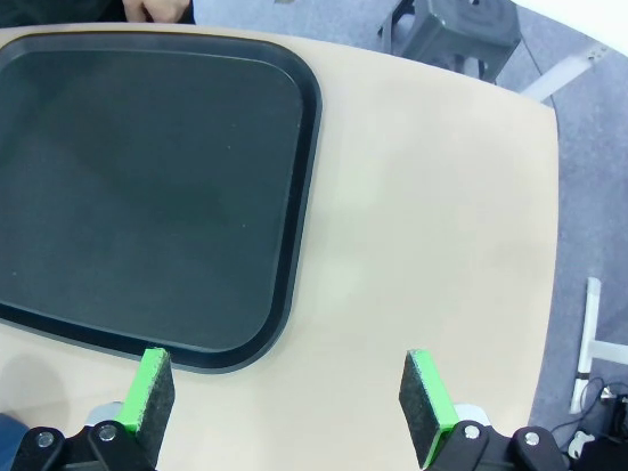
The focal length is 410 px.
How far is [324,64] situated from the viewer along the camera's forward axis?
332 mm

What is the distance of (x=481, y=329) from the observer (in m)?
0.32

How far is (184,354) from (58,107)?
24.1 centimetres

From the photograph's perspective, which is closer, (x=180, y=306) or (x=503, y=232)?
(x=180, y=306)

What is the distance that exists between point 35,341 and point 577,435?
63.81 inches

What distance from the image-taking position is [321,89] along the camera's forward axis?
329 millimetres

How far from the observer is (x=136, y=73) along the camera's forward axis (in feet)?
1.02

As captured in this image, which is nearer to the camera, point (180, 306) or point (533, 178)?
point (180, 306)

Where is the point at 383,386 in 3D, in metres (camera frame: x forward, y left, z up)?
(0.310, -0.056, -0.119)

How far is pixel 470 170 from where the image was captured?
0.34 meters

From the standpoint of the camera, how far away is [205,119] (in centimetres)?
31.4

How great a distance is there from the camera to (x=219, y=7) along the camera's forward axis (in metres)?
1.20

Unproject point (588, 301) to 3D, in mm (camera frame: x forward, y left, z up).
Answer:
(1189, -953, -216)

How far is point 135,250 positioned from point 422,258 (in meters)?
0.23

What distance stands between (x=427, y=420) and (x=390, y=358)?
217 millimetres

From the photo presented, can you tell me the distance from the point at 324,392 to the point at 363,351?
0.145 feet

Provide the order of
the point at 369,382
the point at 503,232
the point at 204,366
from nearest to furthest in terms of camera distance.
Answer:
1. the point at 204,366
2. the point at 369,382
3. the point at 503,232

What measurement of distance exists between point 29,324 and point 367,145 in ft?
1.04

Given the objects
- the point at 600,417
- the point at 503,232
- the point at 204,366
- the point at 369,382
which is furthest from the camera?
the point at 600,417

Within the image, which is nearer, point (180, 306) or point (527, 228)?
point (180, 306)

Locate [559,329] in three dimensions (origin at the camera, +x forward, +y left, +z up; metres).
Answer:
(1.199, -0.835, -0.306)

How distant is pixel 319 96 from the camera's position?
1.034ft

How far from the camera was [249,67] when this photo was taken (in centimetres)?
32.1
